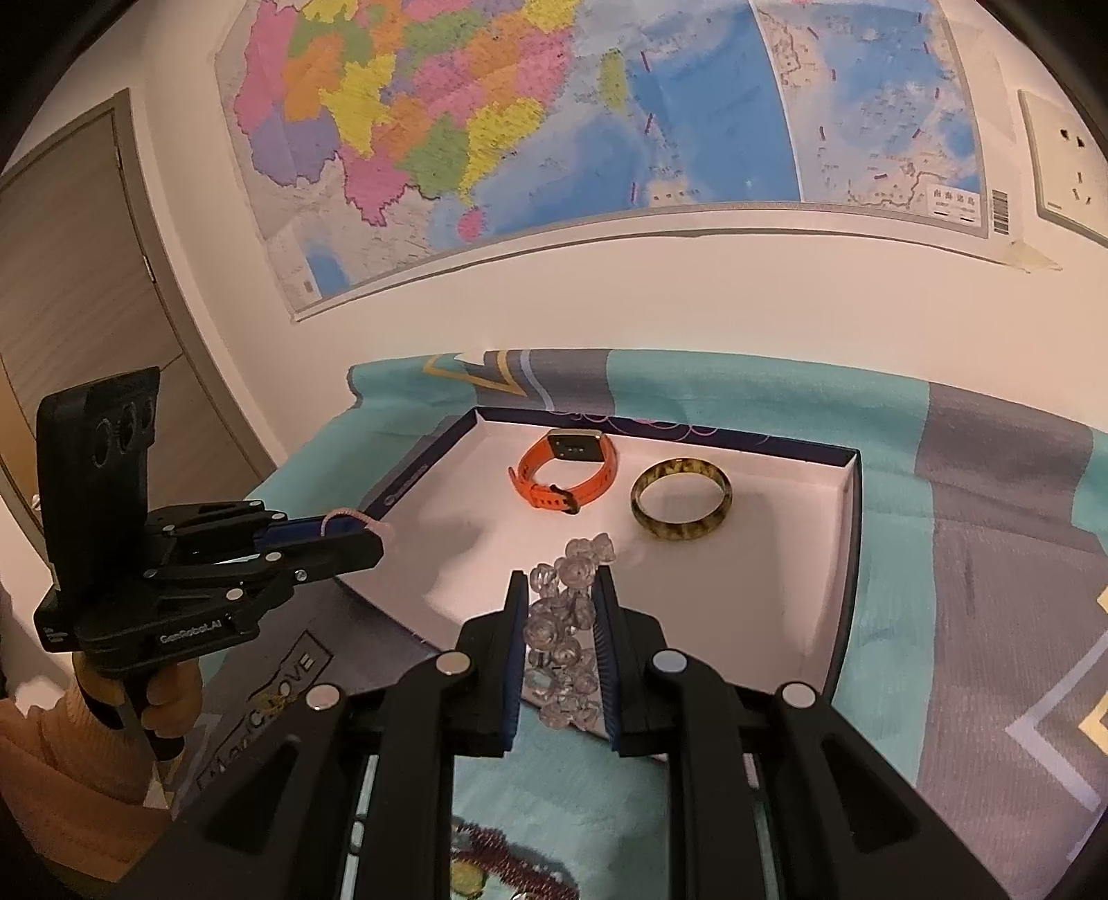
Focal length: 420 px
A grasp on the orange watch requires a jaw opening of about 6.9 cm.
